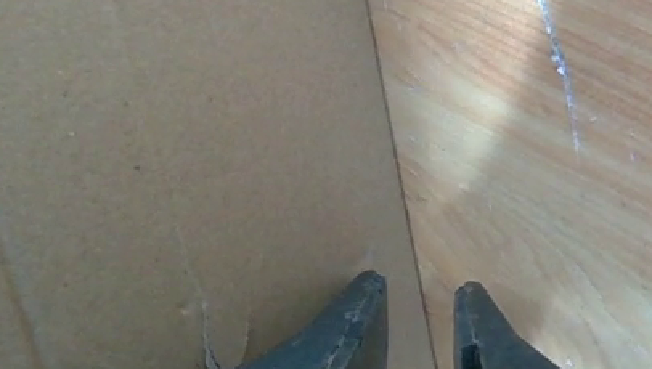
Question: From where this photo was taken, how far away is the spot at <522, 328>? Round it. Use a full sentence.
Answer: Seen from the camera, the spot at <522, 328> lies at a depth of 15 cm.

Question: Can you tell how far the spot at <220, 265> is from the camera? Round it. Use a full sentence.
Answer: From where the picture was taken, the spot at <220, 265> is about 14 cm away.

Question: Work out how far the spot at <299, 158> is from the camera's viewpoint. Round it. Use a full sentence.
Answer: Seen from the camera, the spot at <299, 158> lies at a depth of 15 cm.

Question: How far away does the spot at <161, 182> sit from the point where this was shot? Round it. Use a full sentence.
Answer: In camera coordinates, the spot at <161, 182> has a depth of 13 cm.

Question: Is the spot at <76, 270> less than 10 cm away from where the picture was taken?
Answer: No.

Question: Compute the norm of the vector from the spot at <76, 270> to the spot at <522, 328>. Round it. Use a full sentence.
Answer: In the real scene, the spot at <76, 270> and the spot at <522, 328> are separated by 9 cm, point to point.

